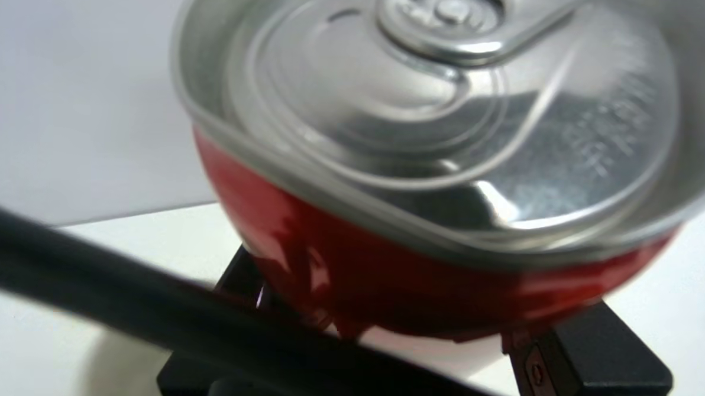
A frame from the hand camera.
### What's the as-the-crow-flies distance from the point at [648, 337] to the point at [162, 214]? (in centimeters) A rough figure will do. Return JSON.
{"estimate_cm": 48}

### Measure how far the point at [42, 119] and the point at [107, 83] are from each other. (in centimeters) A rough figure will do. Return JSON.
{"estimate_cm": 7}

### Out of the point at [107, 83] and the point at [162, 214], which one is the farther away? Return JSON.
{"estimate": "point at [162, 214]"}

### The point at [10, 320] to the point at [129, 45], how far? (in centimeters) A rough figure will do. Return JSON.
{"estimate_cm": 27}

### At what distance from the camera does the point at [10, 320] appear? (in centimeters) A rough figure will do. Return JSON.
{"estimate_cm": 35}

